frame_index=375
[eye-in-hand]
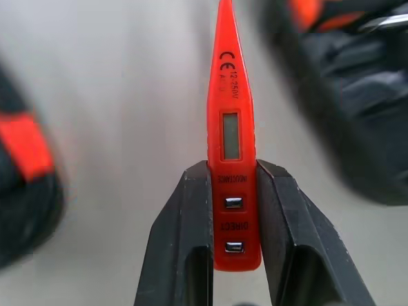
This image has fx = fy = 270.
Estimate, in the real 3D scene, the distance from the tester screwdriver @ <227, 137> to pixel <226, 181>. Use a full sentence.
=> Going straight from the tester screwdriver @ <227, 137> to pixel <226, 181> covers 14 millimetres.
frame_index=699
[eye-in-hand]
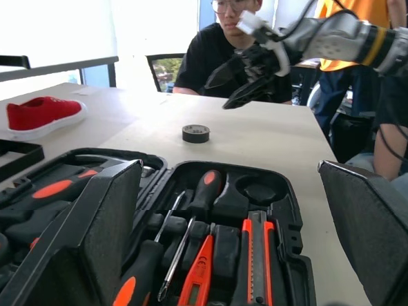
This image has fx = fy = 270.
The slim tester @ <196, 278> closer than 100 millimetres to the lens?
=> Nope
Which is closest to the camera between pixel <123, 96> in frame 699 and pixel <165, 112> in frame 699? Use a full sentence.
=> Between pixel <165, 112> in frame 699 and pixel <123, 96> in frame 699, the nearer to the camera turns out to be pixel <165, 112> in frame 699.
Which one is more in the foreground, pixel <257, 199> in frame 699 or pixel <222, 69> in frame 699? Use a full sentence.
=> Of pixel <257, 199> in frame 699 and pixel <222, 69> in frame 699, nearest the camera position is pixel <257, 199> in frame 699.
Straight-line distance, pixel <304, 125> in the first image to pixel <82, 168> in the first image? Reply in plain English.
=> Straight-line distance, pixel <304, 125> in the first image to pixel <82, 168> in the first image: 102 millimetres.
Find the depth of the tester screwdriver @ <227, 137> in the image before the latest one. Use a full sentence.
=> The camera is separated from the tester screwdriver @ <227, 137> in the image before the latest one by 89 millimetres.
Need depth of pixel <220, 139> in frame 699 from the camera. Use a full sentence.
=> In camera coordinates, pixel <220, 139> in frame 699 has a depth of 503 millimetres.
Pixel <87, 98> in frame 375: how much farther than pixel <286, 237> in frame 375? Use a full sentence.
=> From the camera, pixel <87, 98> in frame 375 is more distant than pixel <286, 237> in frame 375 by 57 millimetres.
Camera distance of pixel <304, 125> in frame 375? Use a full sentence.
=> Seen from the camera, pixel <304, 125> in frame 375 lies at a depth of 133 millimetres.
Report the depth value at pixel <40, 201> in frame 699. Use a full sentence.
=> The range from the camera to pixel <40, 201> in frame 699 is 258 millimetres.
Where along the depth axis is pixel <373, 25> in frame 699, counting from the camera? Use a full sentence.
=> The distance from the camera to pixel <373, 25> in frame 699 is 364 millimetres.
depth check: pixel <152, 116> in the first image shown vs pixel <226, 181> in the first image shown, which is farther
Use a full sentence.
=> Between pixel <152, 116> in the first image shown and pixel <226, 181> in the first image shown, the object deeper in the scene is pixel <152, 116> in the first image shown.
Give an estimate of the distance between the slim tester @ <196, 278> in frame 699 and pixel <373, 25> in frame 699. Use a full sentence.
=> As the crow flies, the slim tester @ <196, 278> in frame 699 to pixel <373, 25> in frame 699 is 392 millimetres.
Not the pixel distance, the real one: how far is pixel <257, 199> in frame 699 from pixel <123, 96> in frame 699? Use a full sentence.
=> The straight-line distance between pixel <257, 199> in frame 699 and pixel <123, 96> in frame 699 is 605 millimetres.
